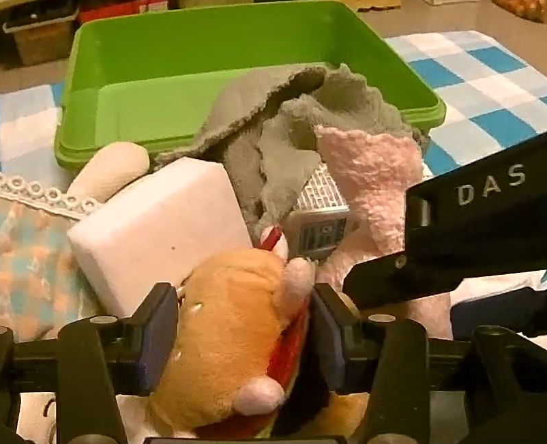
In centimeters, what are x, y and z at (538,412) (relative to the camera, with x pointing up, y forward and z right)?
(-2.9, 6.5, 4.0)

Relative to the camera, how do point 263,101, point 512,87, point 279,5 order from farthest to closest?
1. point 512,87
2. point 279,5
3. point 263,101

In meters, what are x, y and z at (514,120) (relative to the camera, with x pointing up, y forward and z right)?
(0.090, 0.429, 0.225)

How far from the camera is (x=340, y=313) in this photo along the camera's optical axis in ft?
0.39

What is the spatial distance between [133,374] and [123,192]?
12.4 cm

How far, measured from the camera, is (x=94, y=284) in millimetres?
188

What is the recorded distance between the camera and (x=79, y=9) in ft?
3.46

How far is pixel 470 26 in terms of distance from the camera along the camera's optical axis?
1.36m

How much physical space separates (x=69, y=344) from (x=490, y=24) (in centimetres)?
159.8

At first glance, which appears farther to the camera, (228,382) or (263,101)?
(263,101)

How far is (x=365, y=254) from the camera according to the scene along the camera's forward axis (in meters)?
0.21

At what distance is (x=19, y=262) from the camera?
7.32 inches

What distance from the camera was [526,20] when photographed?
1440 millimetres

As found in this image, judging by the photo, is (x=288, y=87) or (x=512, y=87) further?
(x=512, y=87)

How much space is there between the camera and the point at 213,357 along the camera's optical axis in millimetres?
127

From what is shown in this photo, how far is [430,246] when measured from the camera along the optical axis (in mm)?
137

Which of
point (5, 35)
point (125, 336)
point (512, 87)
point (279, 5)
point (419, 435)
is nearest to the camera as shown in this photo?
point (419, 435)

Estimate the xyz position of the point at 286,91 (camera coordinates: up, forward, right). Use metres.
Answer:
(0.069, 0.264, 0.007)

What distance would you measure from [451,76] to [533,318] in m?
0.35

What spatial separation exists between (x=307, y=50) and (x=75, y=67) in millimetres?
225

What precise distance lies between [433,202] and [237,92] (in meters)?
0.15

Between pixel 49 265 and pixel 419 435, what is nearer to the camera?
pixel 419 435

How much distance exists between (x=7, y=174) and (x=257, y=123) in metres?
0.22
